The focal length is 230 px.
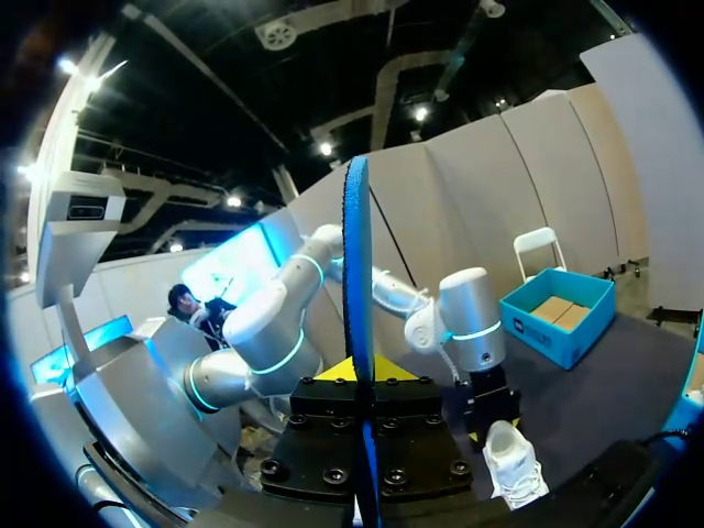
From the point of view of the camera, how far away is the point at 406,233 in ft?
5.699

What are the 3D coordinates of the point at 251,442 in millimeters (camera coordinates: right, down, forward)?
(-1213, 1798, 1697)

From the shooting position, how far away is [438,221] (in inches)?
72.68

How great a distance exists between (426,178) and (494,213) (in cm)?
69.4

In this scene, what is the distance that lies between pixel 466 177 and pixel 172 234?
19.769 feet

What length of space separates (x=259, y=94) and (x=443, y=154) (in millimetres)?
3332

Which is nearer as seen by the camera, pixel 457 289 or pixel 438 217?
pixel 457 289

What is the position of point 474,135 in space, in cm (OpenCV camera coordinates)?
(95.6, -120.4, 165.0)

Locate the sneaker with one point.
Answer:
(515,463)

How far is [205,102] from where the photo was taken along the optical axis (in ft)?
7.487

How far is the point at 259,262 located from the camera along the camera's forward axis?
1.866 meters

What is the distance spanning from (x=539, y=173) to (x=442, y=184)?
95.6cm

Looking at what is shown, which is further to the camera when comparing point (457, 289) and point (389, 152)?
point (389, 152)

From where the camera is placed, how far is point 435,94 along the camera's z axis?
13.037 feet

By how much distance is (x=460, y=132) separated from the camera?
168.5cm

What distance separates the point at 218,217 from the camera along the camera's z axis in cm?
463.0

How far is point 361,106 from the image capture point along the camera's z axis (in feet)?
13.155

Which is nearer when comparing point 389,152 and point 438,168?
point 389,152

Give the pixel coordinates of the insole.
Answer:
[359,264]
